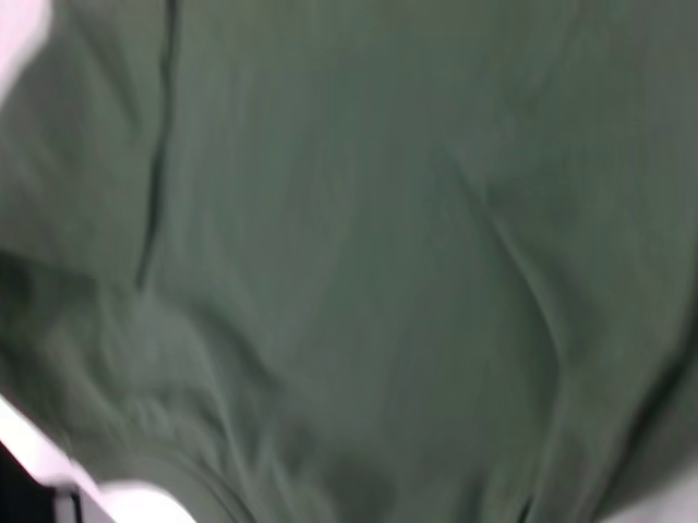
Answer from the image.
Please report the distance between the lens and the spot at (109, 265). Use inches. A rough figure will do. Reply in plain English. The estimated depth of the spot at (109, 265) from the camera is 16 inches.
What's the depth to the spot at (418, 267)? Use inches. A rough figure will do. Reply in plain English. Looking through the camera, the spot at (418, 267) is about 11 inches away.
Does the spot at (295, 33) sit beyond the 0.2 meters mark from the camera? yes
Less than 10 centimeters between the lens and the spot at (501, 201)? no
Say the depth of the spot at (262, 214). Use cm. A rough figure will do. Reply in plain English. The camera sees the spot at (262, 214) at a depth of 33 centimeters.
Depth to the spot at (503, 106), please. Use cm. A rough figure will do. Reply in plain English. The camera sees the spot at (503, 106) at a depth of 25 centimeters.
